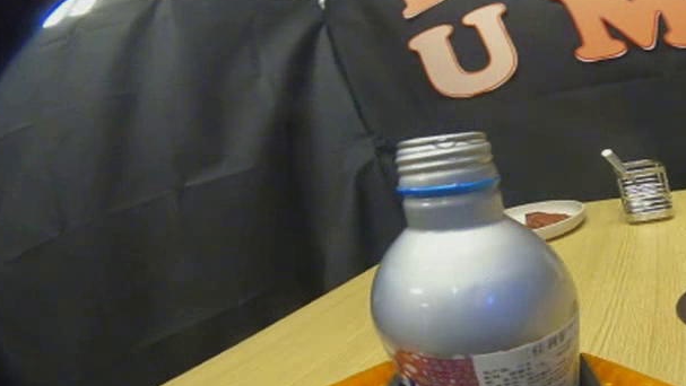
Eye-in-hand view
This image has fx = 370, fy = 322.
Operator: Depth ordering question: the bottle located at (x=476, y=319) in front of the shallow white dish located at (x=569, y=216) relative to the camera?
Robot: Yes
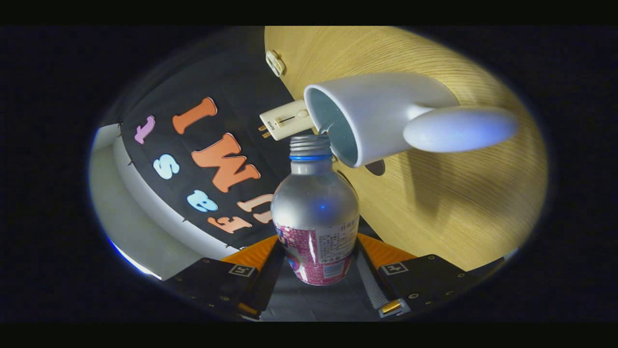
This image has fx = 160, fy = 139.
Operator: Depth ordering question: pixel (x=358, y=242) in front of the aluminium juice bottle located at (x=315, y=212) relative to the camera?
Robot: No
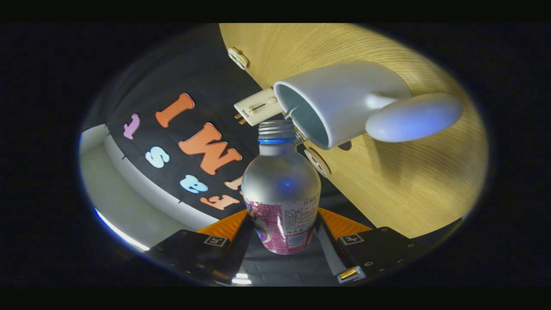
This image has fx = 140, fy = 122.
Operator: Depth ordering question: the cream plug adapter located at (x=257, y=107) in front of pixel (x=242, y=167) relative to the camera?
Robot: Yes
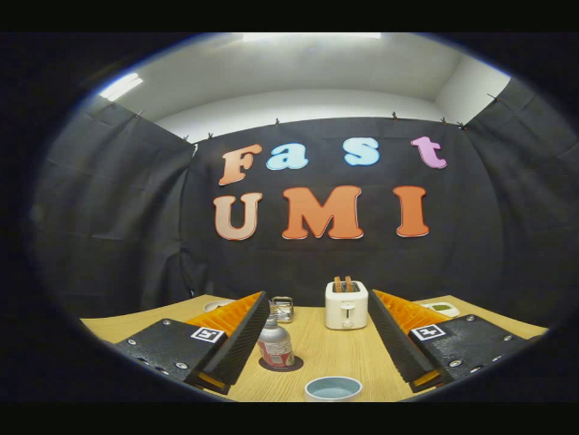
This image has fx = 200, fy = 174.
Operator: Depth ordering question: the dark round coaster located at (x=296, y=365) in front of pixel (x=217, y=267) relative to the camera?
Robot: Yes
